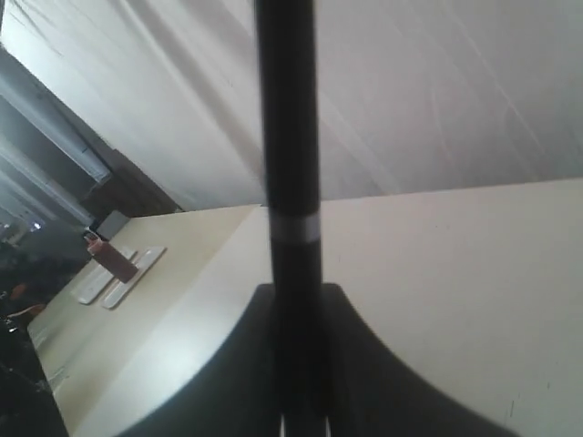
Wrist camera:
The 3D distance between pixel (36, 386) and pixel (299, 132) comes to 1511 mm.
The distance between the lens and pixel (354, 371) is 76 mm.
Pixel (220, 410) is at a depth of 66 mm.
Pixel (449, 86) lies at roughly 688 mm from the camera.
